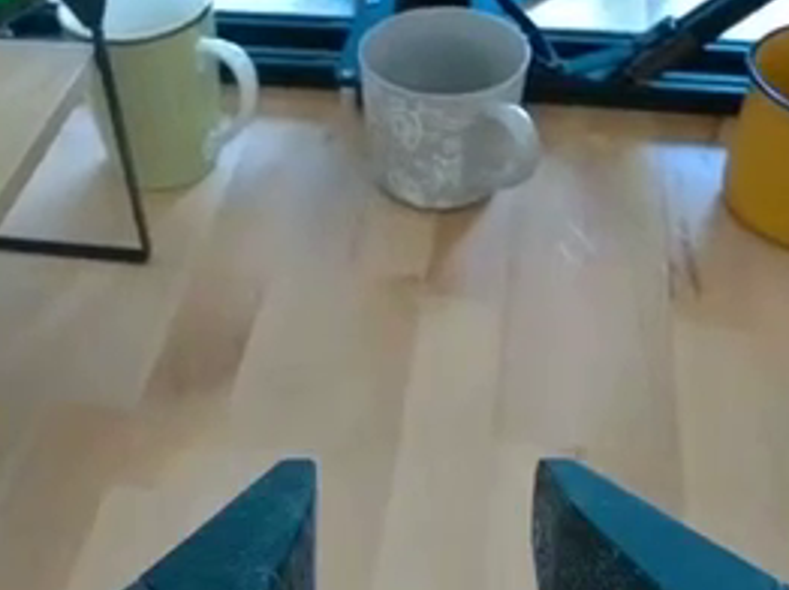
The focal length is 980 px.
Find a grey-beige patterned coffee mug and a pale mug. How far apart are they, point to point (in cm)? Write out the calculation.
Grey-beige patterned coffee mug: at (447, 55), depth ≈ 62.0 cm
Pale mug: at (164, 46), depth ≈ 57.7 cm
Gap in the image plane ≈ 17.3 cm
Depth gap = 62.0 - 57.7 = 4.3 cm
Distance = √(gap in the image plane² + depth gap²) = √(17.3² + 4.3²) = 17.8 cm
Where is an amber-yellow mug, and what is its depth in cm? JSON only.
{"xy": [787, 194], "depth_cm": 57.6}
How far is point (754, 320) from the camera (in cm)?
55.8
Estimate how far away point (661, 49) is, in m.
0.674
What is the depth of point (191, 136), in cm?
63.4
